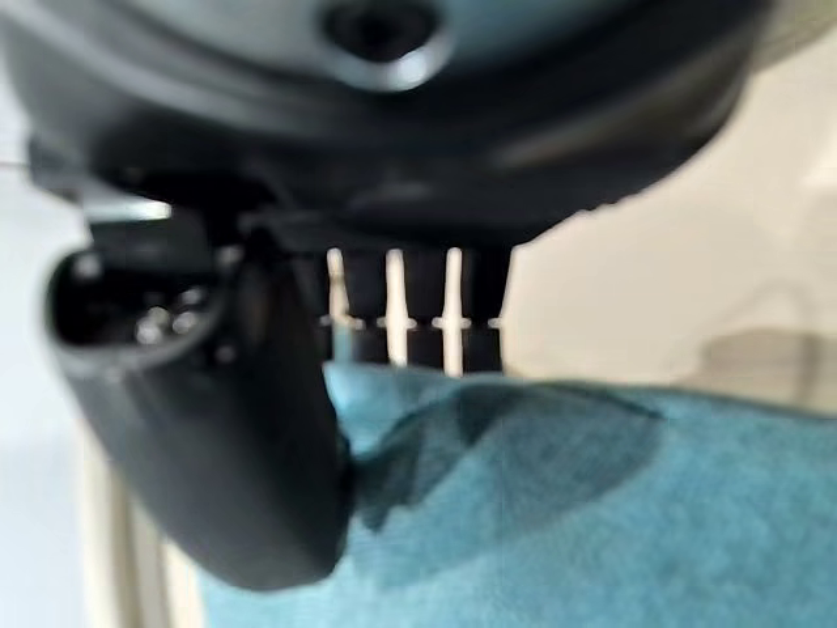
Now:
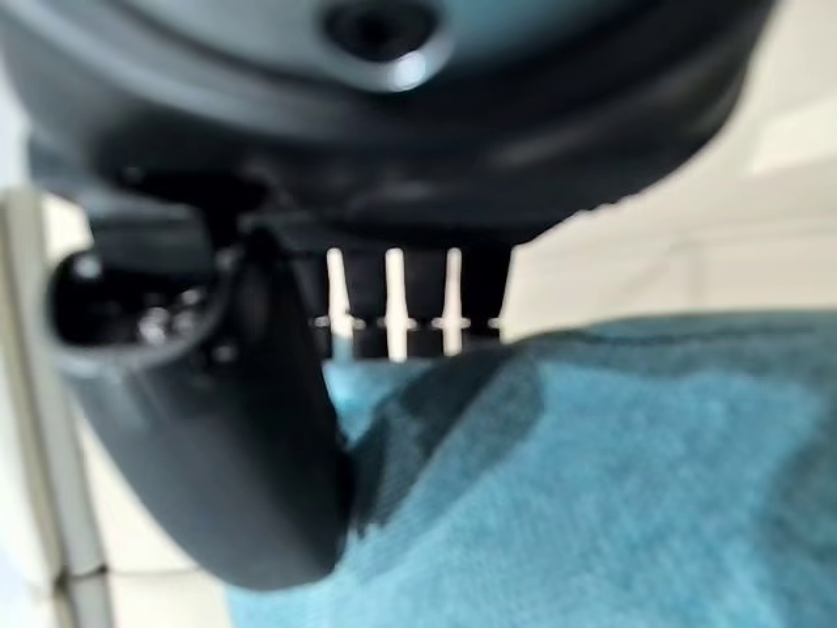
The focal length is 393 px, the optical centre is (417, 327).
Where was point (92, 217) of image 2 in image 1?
on the gripper
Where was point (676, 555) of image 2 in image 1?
out of view
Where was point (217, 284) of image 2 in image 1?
on the gripper
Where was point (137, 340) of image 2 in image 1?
on the gripper
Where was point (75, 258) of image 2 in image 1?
on the gripper
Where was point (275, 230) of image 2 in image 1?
on the gripper
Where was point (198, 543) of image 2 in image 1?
on the gripper
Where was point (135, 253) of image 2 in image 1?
on the gripper
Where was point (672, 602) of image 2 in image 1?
out of view
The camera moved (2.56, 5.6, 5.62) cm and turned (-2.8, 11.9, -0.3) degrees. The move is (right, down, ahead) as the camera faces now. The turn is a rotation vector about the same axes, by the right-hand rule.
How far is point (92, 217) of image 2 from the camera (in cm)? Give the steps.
Same point in image 1: it moves with the camera, so can't triangulate
Estimated depth ≈ 6.0 cm
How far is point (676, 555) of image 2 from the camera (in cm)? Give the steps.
Same point in image 1: out of view, so can't triangulate
Estimated depth ≈ 6.8 cm
